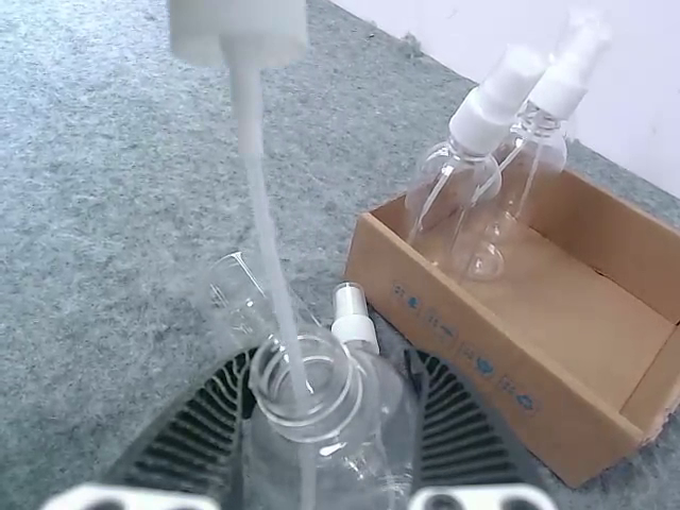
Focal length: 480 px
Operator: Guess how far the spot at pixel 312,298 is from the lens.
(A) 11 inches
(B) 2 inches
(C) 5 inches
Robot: A
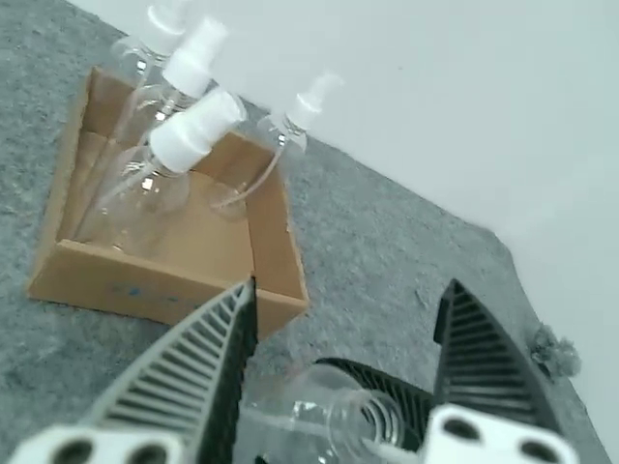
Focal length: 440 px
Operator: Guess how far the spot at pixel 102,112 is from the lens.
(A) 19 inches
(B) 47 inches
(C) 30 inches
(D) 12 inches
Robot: D
